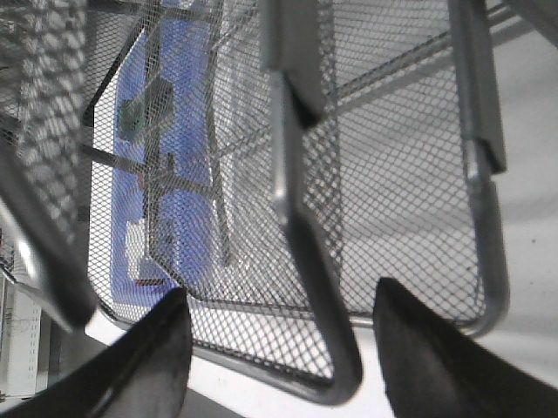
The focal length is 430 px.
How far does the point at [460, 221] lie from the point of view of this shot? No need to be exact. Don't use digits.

Seven inches

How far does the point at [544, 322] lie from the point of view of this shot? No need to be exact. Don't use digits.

Six inches

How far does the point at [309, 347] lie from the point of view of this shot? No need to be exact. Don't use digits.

Five inches

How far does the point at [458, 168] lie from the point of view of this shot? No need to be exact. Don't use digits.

Seven inches

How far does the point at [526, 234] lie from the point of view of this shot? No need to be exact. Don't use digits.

Seven inches

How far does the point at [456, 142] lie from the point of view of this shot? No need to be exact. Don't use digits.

Seven inches

